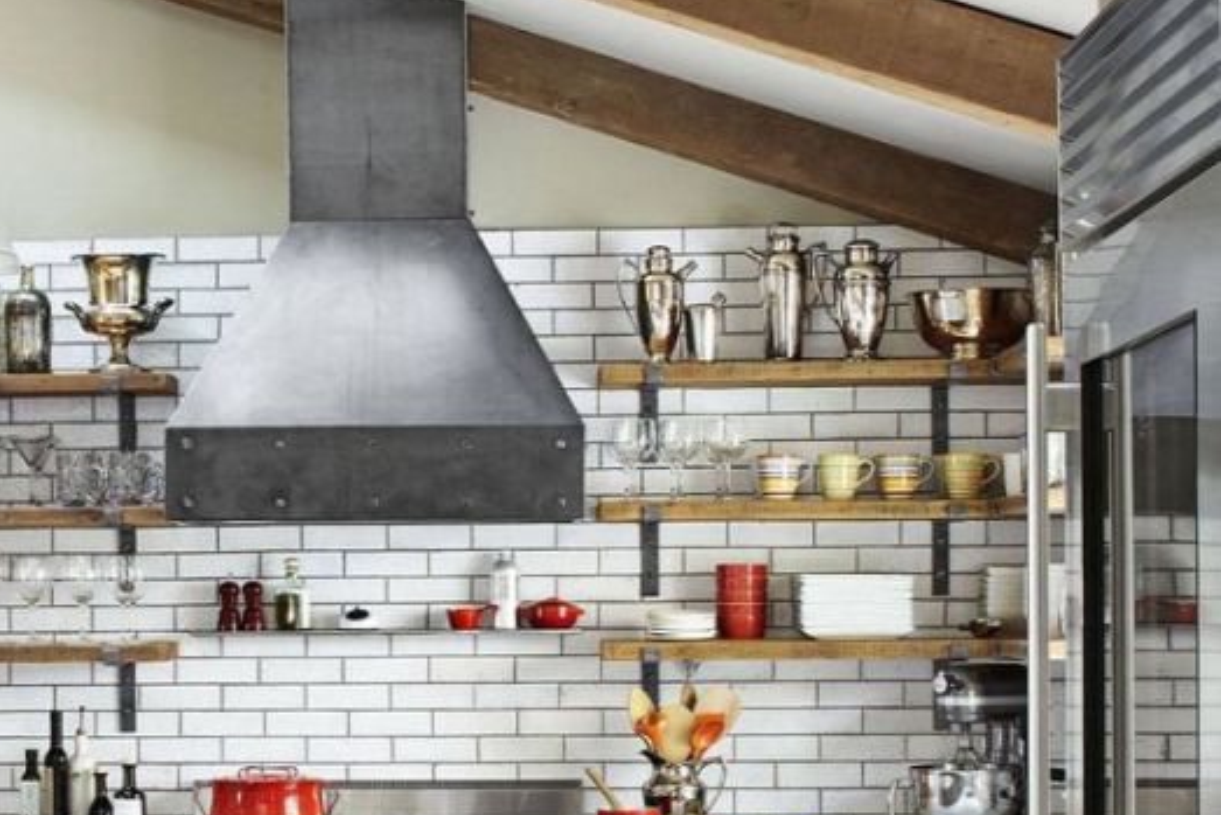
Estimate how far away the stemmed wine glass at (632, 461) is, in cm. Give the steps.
Edge pixels: (635, 417), (635, 496)
True span ~ 20.7 cm
Apparent span = 496 - 417 = 79 px
Focal length ~ 2410 px
Depth = focal length * true span / apparent span = 2410 * 20.7 / 79 = 631.5 cm
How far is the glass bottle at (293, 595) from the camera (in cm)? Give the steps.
Edge pixels: (292, 558), (292, 633)
True span ~ 20.0 cm
Apparent span = 633 - 558 = 75 px
Depth = focal length * true span / apparent span = 2410 * 20.0 / 75 = 642.7 cm
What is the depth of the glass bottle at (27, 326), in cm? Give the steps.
Edge pixels: (27, 266), (27, 374)
True span ~ 28.9 cm
Apparent span = 374 - 266 = 108 px
Depth = focal length * true span / apparent span = 2410 * 28.9 / 108 = 644.9 cm
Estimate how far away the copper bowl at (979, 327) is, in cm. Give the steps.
Edge pixels: (915, 325), (1030, 320)
True span ~ 29.5 cm
Apparent span = sqrt((1030 - 915)**2 + (325 - 320)**2) = 115 px
Depth = focal length * true span / apparent span = 2410 * 29.5 / 115 = 618.2 cm
